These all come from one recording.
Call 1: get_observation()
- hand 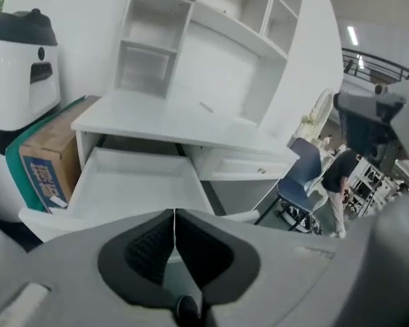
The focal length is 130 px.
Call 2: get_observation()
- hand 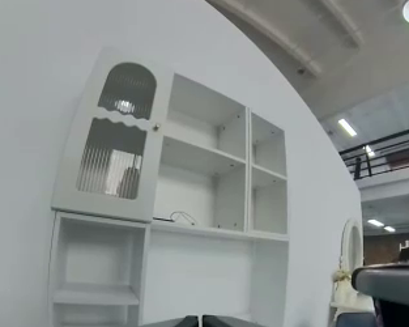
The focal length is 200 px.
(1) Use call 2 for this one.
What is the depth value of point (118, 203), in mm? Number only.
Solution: 549
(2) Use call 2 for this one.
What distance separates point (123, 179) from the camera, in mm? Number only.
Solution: 584
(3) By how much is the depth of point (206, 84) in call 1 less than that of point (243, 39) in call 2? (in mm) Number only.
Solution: 984
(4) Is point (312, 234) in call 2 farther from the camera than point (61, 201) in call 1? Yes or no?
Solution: Yes.
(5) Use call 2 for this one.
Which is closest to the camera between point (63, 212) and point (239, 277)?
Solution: point (63, 212)
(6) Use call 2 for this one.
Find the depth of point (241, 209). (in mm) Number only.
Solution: 822
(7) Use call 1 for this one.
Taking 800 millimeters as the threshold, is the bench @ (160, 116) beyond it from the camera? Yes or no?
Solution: No.
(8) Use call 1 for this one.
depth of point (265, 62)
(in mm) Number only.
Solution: 813
